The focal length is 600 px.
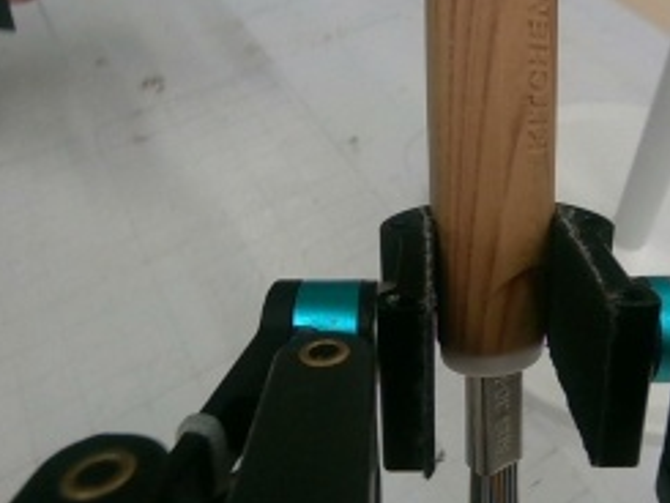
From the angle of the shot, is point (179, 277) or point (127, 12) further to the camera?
point (127, 12)

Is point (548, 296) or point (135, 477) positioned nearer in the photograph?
point (135, 477)

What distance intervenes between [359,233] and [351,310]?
0.247 meters

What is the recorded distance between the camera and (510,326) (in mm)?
95

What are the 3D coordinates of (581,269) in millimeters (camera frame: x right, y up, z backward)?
(35, -3, -79)

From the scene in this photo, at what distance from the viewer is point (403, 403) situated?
0.078 m

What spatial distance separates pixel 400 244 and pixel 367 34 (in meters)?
0.382

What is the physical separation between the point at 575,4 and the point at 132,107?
1.087 ft

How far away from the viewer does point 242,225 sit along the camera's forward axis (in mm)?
341

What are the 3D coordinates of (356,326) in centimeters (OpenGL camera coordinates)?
(0.3, -1.0, -7.8)

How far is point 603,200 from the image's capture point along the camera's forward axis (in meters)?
0.296

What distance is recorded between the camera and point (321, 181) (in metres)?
0.353

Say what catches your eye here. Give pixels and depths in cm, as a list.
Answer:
- wooden handle (488, 99): 8.5 cm

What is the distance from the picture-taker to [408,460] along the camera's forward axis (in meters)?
0.080

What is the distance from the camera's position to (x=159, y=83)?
1.406ft

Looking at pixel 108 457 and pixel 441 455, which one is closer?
pixel 108 457

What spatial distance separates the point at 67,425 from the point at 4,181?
17.6 cm

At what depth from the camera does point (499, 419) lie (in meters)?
0.101
